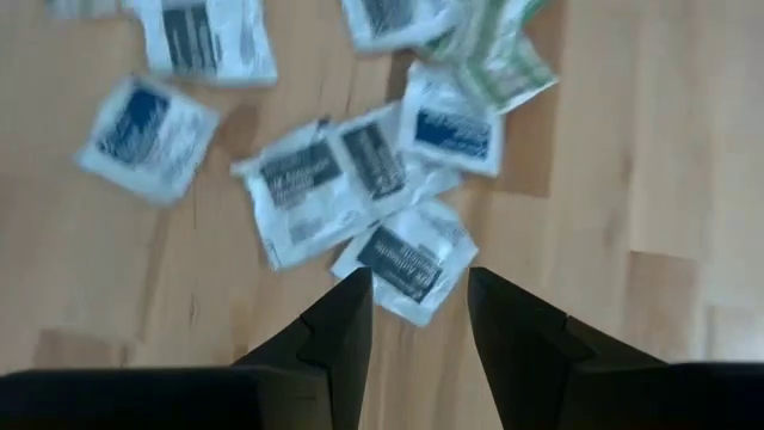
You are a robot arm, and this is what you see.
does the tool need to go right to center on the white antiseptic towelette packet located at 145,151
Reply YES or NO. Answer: NO
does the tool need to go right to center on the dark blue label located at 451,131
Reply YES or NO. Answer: YES
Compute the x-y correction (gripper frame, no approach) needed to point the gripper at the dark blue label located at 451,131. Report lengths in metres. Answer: right 0.019m, up 0.028m
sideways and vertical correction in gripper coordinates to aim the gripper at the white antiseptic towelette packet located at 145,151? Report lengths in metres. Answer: left 0.122m, up 0.021m
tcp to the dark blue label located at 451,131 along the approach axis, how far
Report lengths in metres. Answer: 0.092m
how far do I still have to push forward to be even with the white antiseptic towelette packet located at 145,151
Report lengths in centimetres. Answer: 7.8cm
